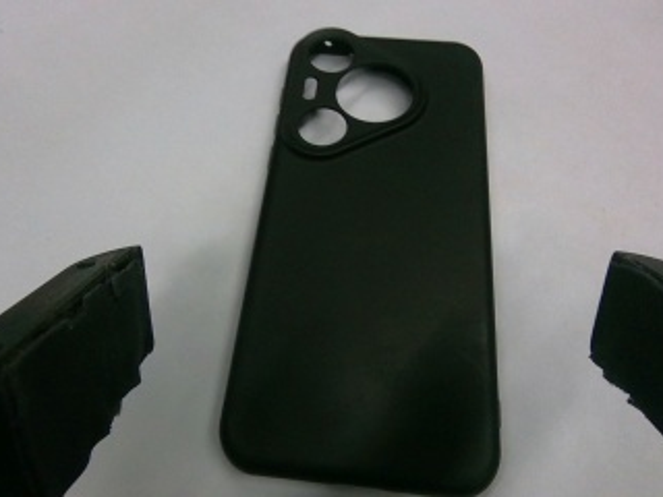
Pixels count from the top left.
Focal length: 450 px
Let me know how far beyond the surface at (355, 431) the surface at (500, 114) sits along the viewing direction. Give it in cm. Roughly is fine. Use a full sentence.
The front-to-back separation from the surface at (355, 431) back to the surface at (500, 114) is 6 cm.
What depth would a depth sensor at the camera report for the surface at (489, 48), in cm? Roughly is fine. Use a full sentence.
In this image, the depth of the surface at (489, 48) is roughly 19 cm.
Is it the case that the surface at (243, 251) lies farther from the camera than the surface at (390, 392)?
Yep
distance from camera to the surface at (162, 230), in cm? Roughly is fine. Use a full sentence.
The camera is separated from the surface at (162, 230) by 16 cm.
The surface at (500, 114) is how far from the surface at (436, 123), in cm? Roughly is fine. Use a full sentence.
The direct distance between the surface at (436, 123) and the surface at (500, 114) works out to 3 cm.
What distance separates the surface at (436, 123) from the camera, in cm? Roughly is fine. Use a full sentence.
Judging by eye, the surface at (436, 123) is 16 cm from the camera.
